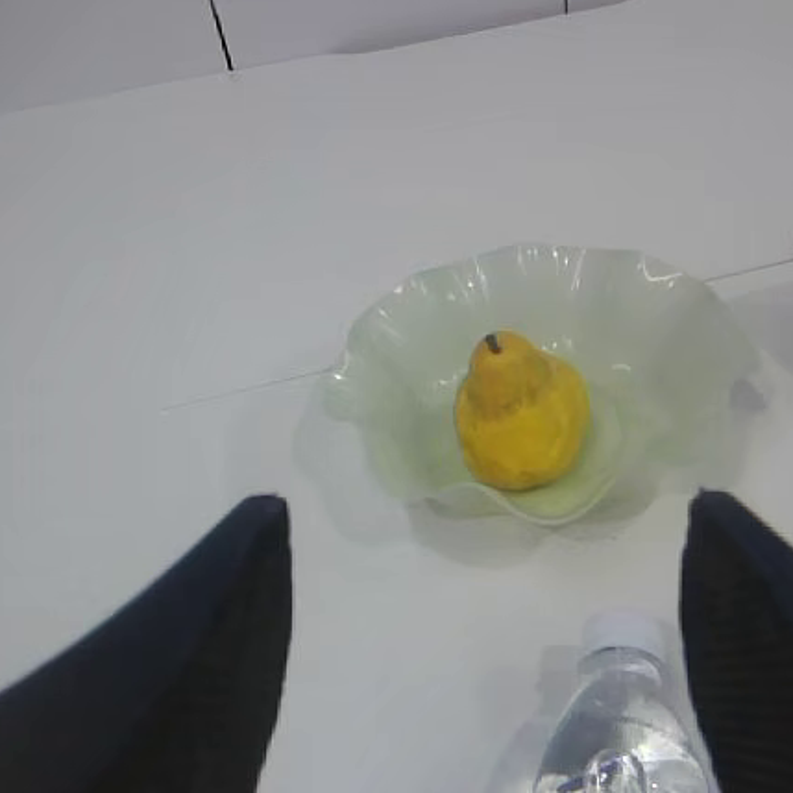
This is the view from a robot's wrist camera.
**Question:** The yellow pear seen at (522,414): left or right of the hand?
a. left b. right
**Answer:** b

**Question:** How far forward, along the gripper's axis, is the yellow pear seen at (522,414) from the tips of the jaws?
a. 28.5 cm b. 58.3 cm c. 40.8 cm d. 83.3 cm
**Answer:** a

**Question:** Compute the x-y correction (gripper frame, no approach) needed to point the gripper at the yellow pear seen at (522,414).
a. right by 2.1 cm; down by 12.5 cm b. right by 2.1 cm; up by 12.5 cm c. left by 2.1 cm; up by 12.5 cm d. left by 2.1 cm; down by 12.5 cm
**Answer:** a

